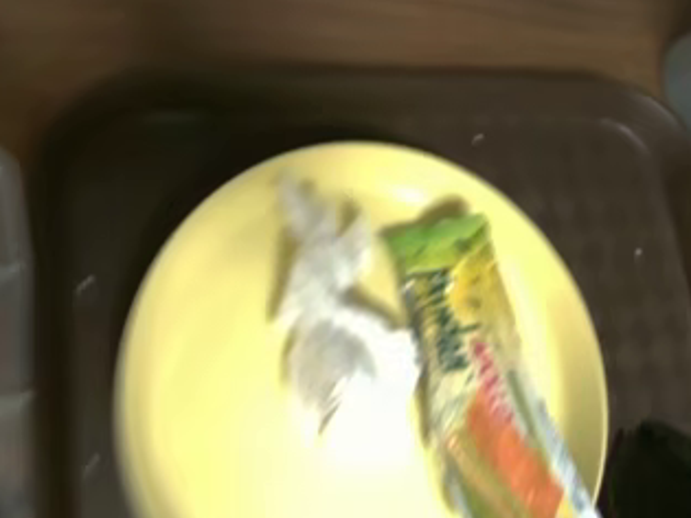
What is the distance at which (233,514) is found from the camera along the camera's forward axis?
249 millimetres

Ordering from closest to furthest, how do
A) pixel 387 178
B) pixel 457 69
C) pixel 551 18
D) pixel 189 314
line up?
pixel 189 314 < pixel 387 178 < pixel 457 69 < pixel 551 18

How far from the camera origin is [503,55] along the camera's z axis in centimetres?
33.3

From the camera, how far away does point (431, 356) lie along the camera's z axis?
11.06 inches

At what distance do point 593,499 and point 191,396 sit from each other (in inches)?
5.95

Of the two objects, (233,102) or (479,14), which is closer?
(233,102)

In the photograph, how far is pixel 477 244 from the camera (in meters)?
0.288

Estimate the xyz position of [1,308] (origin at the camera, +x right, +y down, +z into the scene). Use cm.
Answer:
(-11.8, 1.7, 23.5)

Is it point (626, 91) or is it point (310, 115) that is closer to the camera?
point (310, 115)

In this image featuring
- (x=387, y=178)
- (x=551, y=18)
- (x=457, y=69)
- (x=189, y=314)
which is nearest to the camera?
(x=189, y=314)

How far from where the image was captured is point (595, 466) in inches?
10.99

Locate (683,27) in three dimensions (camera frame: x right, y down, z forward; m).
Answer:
(0.173, -0.120, 0.378)

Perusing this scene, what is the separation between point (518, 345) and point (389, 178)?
0.081 meters

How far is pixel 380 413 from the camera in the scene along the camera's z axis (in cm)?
27.5

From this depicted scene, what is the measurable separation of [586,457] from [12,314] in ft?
0.709

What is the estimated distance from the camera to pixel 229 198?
0.831ft

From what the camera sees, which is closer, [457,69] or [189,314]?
[189,314]

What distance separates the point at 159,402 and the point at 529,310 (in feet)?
0.487

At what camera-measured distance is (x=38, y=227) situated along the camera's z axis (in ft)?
0.806

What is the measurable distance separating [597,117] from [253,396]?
20.5cm

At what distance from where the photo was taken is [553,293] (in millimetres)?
292

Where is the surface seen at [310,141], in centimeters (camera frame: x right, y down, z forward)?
(-1.5, -4.9, 29.2)

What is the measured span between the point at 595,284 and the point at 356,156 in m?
0.126
